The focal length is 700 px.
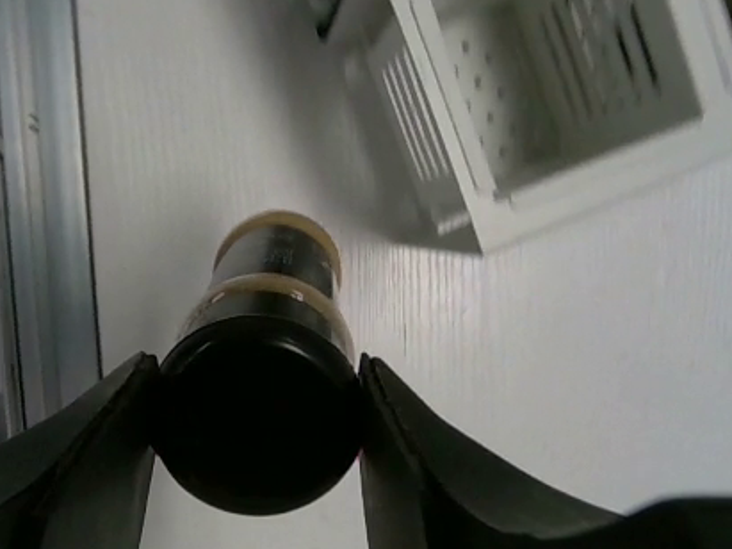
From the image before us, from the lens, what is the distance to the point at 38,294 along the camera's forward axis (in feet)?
1.099

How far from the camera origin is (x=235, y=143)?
347mm

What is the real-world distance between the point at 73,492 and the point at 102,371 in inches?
11.02

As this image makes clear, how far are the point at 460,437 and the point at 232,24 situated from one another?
11.51 inches

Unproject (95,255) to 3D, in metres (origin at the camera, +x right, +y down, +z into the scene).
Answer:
(-0.136, -0.010, 0.339)

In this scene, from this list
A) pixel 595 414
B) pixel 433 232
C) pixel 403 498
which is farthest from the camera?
pixel 595 414

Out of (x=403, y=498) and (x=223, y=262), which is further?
(x=223, y=262)

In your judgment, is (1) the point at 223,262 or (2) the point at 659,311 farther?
(2) the point at 659,311

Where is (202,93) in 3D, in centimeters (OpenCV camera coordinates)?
(-8.2, -9.0, 34.2)

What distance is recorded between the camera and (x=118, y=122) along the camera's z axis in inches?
13.23

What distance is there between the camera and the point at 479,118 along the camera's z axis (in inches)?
13.33

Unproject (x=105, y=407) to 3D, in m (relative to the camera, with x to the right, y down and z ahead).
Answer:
(-0.041, 0.021, 0.106)

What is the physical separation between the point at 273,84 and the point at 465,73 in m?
0.093

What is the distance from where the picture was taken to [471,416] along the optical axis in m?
0.378

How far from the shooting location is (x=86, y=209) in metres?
0.337

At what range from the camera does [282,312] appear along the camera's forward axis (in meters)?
0.131

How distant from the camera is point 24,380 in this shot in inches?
13.15

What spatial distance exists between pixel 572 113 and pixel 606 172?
89 mm

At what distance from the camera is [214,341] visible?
0.402 ft

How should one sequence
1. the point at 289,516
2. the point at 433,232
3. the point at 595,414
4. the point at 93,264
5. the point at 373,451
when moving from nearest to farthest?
the point at 373,451 → the point at 433,232 → the point at 93,264 → the point at 289,516 → the point at 595,414

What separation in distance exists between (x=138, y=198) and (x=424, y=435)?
10.88 inches

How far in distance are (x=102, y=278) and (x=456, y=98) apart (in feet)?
0.668

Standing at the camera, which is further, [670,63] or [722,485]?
[722,485]
